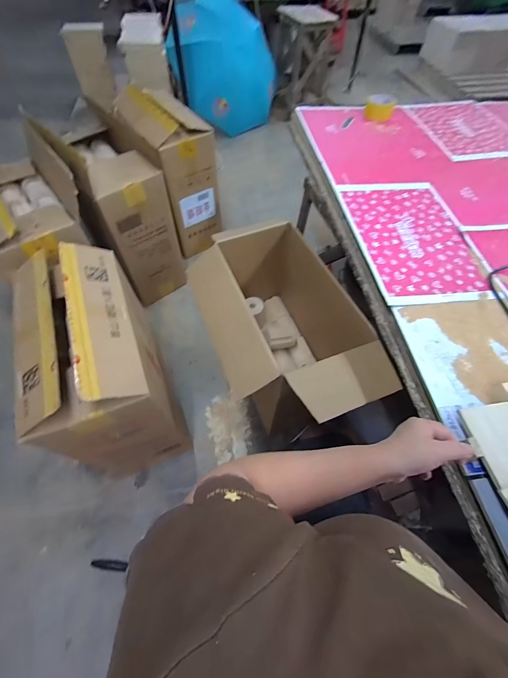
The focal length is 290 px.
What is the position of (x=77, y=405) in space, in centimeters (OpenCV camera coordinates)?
(-34.9, 13.1, 56.8)

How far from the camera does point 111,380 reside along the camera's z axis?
22.58 inches

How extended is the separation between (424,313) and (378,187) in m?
0.448

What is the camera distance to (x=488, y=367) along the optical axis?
0.533 meters

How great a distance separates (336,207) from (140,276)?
890mm

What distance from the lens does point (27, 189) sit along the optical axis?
1.005 metres

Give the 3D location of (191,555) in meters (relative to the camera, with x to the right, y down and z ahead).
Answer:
(-0.038, 0.133, 0.177)

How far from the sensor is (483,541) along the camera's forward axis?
42.6 cm

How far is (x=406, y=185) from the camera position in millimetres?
817

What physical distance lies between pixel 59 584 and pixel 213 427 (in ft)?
2.236

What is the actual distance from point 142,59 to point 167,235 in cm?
153.4

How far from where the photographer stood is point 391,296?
592mm

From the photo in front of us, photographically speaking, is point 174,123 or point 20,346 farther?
point 174,123

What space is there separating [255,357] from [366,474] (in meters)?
0.383

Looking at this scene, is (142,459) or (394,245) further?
(142,459)

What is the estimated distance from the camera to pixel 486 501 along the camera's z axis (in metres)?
0.415

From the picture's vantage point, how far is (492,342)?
0.557 meters

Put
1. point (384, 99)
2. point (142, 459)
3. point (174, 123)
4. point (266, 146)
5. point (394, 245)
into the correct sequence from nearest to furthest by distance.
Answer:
point (394, 245) → point (142, 459) → point (384, 99) → point (174, 123) → point (266, 146)

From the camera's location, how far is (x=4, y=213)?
87.5cm

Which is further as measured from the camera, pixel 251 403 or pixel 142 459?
pixel 251 403

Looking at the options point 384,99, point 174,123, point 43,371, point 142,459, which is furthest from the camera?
point 174,123

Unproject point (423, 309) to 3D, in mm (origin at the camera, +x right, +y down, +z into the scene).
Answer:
(340, -59, 582)

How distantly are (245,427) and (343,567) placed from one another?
0.993 m
